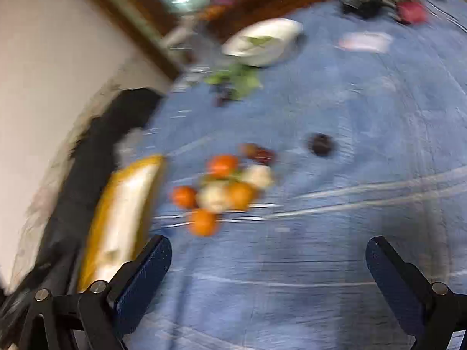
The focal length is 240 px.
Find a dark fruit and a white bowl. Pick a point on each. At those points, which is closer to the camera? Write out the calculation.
Dark fruit: pixel (321, 145), depth ≈ 24.1 cm
White bowl: pixel (283, 29), depth ≈ 44.1 cm
Depths: 24.1 < 44.1
Closer to the camera: dark fruit
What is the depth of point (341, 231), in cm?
19.6
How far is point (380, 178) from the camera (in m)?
0.201
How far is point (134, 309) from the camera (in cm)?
6.6
